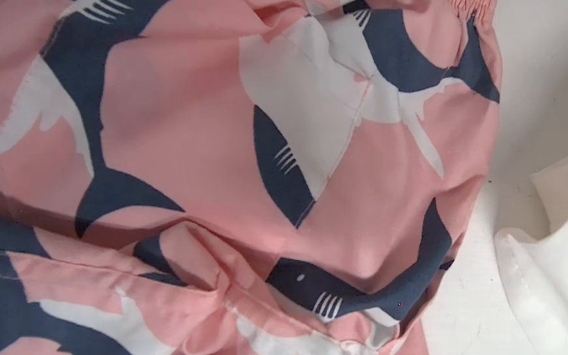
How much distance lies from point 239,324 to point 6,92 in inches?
4.61

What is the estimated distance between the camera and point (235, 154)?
186mm

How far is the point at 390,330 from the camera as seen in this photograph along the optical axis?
0.187 meters

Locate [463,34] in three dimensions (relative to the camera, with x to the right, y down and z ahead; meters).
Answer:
(0.083, -0.062, 0.192)

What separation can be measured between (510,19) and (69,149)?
0.218 metres

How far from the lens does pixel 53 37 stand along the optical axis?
18.3cm

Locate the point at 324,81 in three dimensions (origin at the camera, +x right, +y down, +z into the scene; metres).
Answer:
(0.018, -0.036, 0.180)

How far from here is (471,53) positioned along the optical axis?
0.640 ft

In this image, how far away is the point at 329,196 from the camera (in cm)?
18.2

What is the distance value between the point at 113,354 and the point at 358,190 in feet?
0.363

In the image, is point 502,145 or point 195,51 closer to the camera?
point 195,51

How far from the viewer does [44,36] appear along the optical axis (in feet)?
0.602

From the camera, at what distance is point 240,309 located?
17.5 cm

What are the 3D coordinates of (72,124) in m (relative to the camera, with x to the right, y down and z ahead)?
(-0.078, -0.018, 0.201)

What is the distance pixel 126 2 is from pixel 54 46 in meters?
0.033

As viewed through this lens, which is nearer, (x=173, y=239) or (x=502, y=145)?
(x=173, y=239)

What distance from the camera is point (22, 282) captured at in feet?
0.632

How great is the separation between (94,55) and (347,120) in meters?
0.097

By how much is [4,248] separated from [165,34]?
9.5 cm

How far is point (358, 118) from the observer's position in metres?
0.180
